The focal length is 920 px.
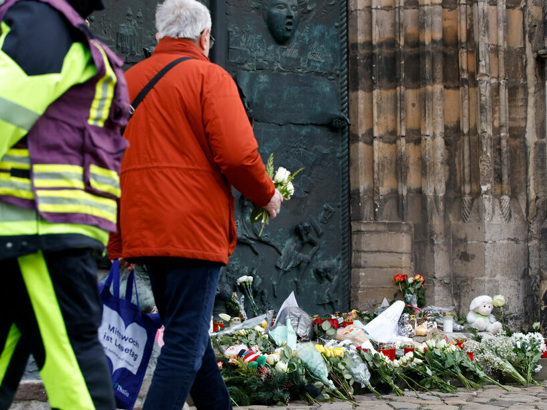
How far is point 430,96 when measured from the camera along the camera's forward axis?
27.8 feet

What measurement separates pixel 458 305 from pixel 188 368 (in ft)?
17.6

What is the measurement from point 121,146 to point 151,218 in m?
0.85

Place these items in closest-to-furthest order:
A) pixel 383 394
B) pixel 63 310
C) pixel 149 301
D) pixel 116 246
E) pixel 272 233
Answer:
pixel 63 310
pixel 116 246
pixel 149 301
pixel 383 394
pixel 272 233

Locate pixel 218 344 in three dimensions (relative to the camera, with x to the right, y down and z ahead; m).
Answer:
(-0.38, 0.97, 6.37)

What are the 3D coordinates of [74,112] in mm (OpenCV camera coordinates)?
(-544, -254, 2512)

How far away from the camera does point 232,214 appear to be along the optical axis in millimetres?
3666

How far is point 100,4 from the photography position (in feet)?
8.70

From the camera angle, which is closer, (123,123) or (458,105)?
(123,123)

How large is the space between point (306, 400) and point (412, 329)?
2.03m

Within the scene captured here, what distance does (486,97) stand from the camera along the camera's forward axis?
8374 mm

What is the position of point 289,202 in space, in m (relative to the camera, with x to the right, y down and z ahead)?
(0.15, -0.02, 8.26)

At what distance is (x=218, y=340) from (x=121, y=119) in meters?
4.05

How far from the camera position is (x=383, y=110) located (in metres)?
8.61

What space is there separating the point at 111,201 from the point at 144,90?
117 cm

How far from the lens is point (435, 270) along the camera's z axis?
8.40 meters

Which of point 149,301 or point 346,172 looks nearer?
point 149,301

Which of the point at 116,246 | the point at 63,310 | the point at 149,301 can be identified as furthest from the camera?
the point at 149,301

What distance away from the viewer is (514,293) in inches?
330

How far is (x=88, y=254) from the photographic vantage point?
248cm

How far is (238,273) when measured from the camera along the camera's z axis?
26.2 feet

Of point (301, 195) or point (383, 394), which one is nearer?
point (383, 394)

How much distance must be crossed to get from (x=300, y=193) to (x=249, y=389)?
3.04 metres
